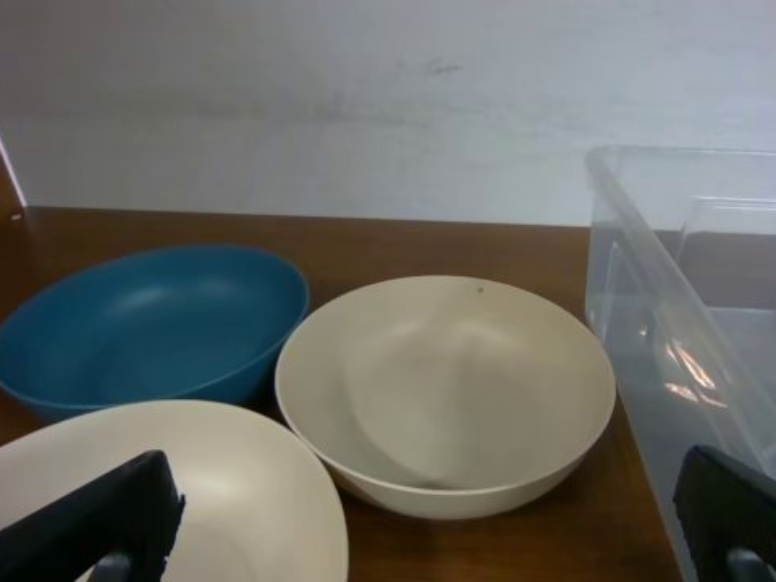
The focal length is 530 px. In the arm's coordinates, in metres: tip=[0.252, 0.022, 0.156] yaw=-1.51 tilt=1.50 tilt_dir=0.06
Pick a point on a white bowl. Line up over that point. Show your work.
White bowl: at (448, 379)
Where the gripper would land: below the image
Gap right in the image: about 0.013 m
Gap up in the image: about 0.227 m
Image right, in the arm's axes = (cos(yaw), sin(yaw)) = (cos(-1.51), sin(-1.51)) = (0.061, -0.998)
Image up, in the arm's axes = (-sin(yaw), cos(yaw)) = (0.998, 0.061)
Move = gap right * image right + gap up * image up = 0.013 * (0.061, -0.998) + 0.227 * (0.998, 0.061) = (0.227, 0.001) m
Target = tip + move = (0.252, 0.022) + (0.227, 0.001) = (0.479, 0.023) m
Length of the move = sqrt(0.227^2 + 0.001^2) = 0.227 m
Already lined up (within 0.02 m)? 0.227 >= 0.02, so no
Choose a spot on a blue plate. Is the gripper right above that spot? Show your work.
Blue plate: at (164, 325)
Where the gripper would land: below the image
Gap right in the image: about -0.218 m
Gap up in the image: about 0.288 m
Image right, in the arm's axes = (cos(yaw), sin(yaw)) = (cos(-1.51), sin(-1.51)) = (0.061, -0.998)
Image up, in the arm's axes = (-sin(yaw), cos(yaw)) = (0.998, 0.061)
Move = gap right * image right + gap up * image up = -0.218 * (0.061, -0.998) + 0.288 * (0.998, 0.061) = (0.274, 0.235) m
Target = tip + move = (0.252, 0.022) + (0.274, 0.235) = (0.526, 0.257) m
Length of the move = sqrt(0.274^2 + 0.235^2) = 0.361 m
Lined up (within 0.02 m)? 0.361 >= 0.02, so no
